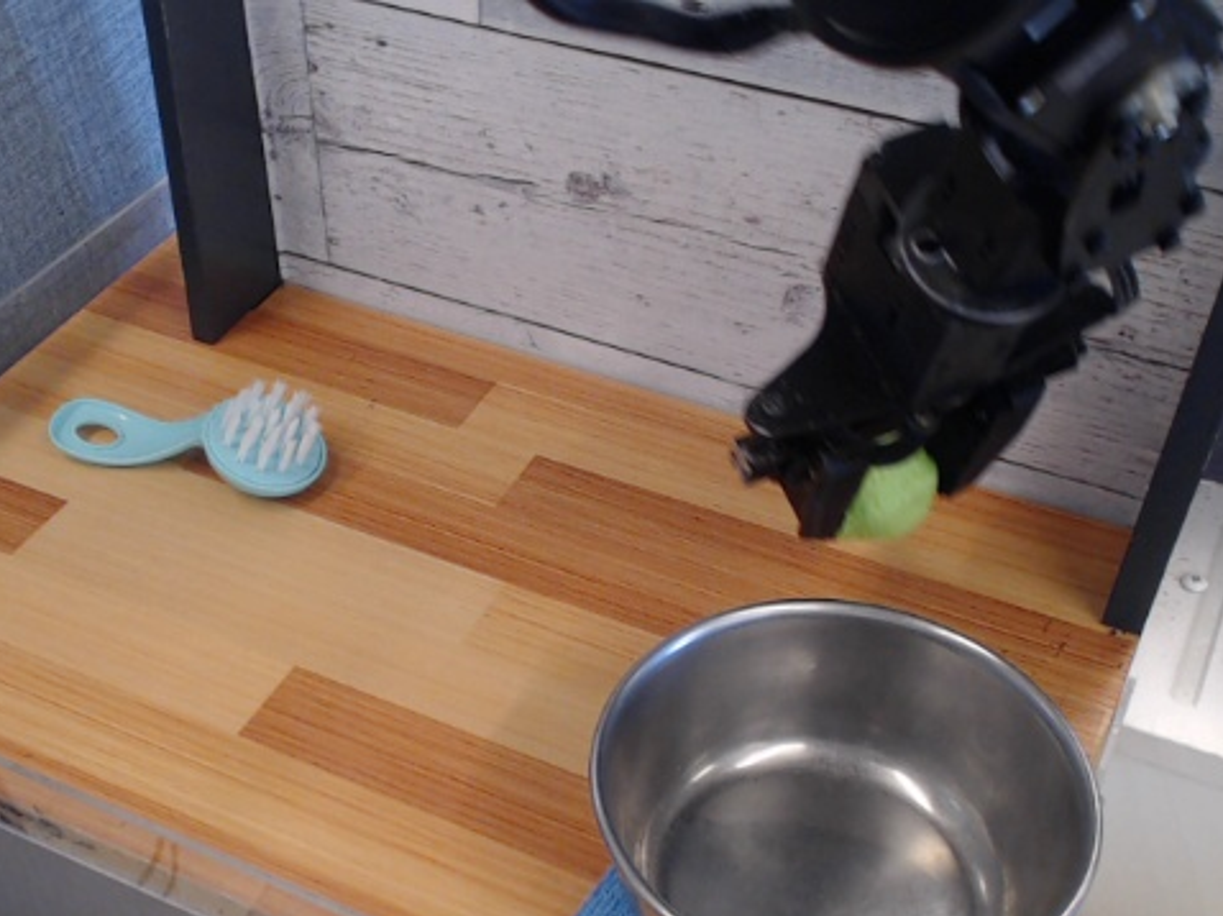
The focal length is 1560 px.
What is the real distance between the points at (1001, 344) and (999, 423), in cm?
4.2
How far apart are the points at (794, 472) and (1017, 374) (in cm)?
6.3
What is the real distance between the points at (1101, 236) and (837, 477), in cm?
9.9
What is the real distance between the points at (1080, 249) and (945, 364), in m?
0.056
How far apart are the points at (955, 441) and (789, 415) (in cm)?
8.0
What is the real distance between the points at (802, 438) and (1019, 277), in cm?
7.7
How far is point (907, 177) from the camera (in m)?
0.360
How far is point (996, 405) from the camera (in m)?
0.412
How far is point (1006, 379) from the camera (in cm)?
41.1
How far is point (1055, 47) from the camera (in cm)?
26.2
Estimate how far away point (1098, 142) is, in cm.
28.7
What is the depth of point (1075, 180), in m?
0.317
